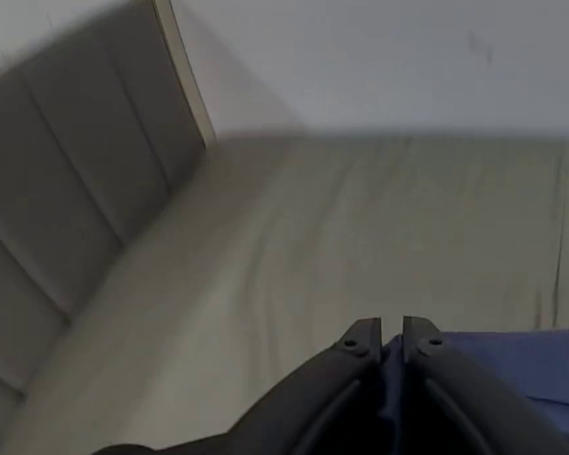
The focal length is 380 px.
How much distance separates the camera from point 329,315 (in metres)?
0.422

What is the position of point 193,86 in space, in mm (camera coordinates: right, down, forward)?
(-204, -285, 758)

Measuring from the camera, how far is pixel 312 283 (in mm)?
461

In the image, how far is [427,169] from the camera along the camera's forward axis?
55.0cm

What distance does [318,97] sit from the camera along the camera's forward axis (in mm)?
685

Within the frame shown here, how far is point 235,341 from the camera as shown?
43.3 centimetres

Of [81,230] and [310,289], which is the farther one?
[81,230]

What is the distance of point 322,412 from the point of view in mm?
75

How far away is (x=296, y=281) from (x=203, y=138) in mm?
453

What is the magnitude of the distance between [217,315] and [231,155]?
1.216ft

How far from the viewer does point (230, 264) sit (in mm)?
525

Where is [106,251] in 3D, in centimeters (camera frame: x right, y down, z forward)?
(-29.7, 4.7, 59.7)

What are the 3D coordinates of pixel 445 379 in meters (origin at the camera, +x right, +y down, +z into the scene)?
(0.034, 0.036, 0.076)

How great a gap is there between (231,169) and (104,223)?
25.2cm

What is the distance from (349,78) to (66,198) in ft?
1.673

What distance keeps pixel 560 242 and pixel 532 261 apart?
5.3cm

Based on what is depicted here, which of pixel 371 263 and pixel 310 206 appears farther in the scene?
pixel 310 206

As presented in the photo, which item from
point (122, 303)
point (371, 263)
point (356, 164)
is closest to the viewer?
point (371, 263)

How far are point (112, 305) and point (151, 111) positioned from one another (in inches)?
13.28

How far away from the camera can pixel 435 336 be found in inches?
3.75

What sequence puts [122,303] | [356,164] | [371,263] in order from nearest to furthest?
1. [371,263]
2. [122,303]
3. [356,164]

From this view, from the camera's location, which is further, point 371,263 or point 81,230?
point 81,230

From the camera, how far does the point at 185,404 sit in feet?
1.285
